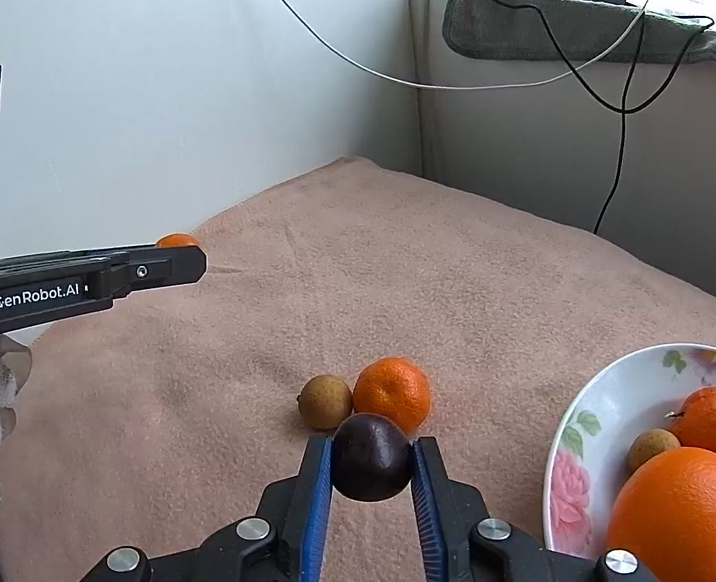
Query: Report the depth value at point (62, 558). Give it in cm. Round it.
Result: 15 cm.
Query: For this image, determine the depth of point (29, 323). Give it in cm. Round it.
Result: 11 cm.
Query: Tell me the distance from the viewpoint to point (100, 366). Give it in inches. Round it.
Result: 10 in.
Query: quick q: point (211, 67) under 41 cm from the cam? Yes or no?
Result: Yes.
